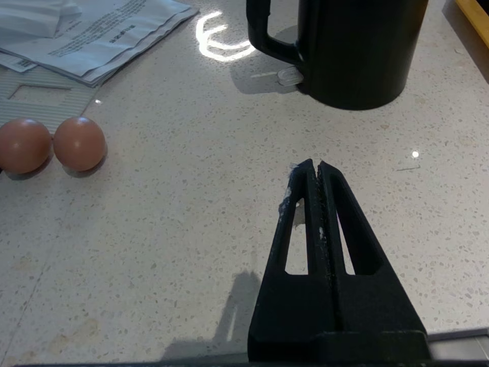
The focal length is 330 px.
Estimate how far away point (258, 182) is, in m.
0.330
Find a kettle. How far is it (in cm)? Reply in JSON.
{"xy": [351, 52], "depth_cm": 33.3}
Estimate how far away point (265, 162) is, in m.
0.344
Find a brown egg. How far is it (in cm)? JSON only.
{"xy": [21, 146], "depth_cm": 31.8}
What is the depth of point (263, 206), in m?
0.315
